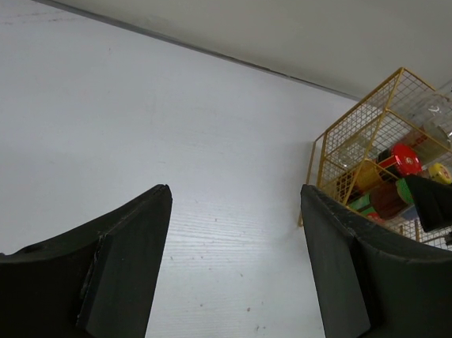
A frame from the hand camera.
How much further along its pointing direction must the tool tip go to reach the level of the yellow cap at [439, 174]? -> 15.6 cm
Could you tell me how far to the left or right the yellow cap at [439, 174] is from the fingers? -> right by 26.1 cm
